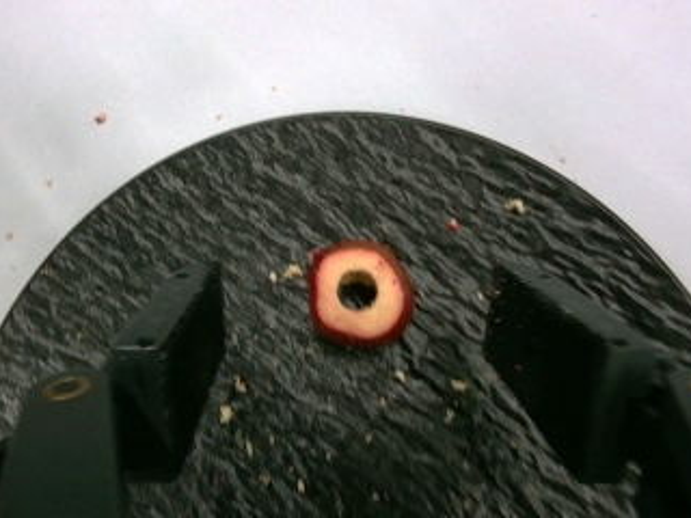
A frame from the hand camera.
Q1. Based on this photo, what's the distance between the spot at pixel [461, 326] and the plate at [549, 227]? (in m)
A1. It's about 0.038 m.

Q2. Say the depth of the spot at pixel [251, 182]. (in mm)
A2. The depth is 147 mm.

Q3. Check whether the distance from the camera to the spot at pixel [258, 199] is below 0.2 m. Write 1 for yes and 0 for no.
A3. 1

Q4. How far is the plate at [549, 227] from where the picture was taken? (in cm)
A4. Depth: 13.9 cm.

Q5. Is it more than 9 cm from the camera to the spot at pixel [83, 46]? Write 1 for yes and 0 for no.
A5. 1

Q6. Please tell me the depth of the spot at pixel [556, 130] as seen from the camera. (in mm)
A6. Around 168 mm.

